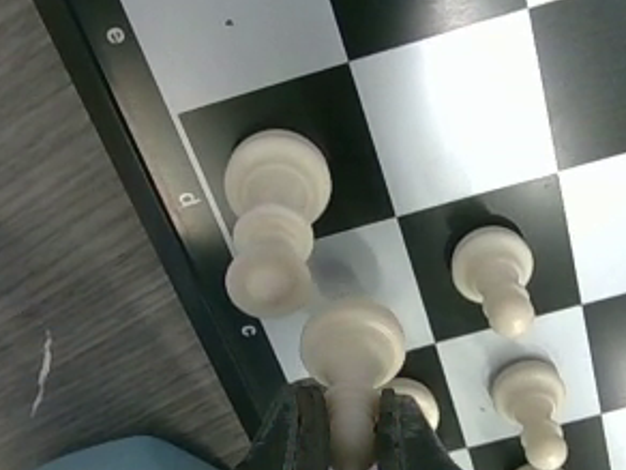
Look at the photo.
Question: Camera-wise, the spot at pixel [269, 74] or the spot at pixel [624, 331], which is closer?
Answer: The spot at pixel [269, 74] is the nearer one.

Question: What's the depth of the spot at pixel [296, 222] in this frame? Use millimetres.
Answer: The spot at pixel [296, 222] sits about 132 mm away.

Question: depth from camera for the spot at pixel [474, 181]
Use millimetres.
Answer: Roughly 158 mm.

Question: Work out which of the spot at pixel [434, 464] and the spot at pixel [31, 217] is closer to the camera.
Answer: The spot at pixel [434, 464], it seems.

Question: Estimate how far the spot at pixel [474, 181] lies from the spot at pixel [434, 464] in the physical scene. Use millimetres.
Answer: Roughly 71 mm.

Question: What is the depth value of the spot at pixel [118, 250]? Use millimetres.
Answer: Close to 185 mm.

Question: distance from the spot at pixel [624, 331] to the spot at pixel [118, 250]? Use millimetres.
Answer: Straight line: 110 mm.

